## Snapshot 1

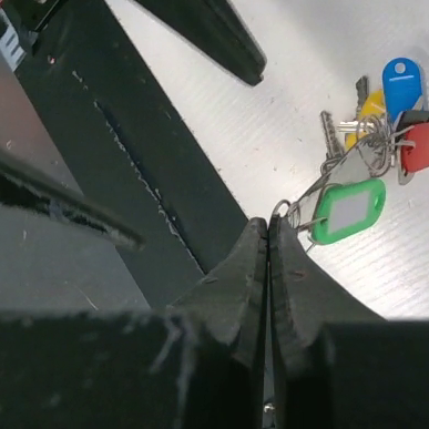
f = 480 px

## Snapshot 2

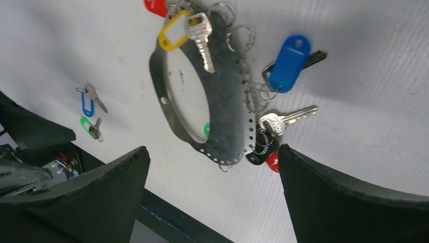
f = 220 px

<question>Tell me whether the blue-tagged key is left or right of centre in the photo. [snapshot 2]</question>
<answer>Right.</answer>
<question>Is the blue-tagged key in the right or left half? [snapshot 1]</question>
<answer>Right.</answer>
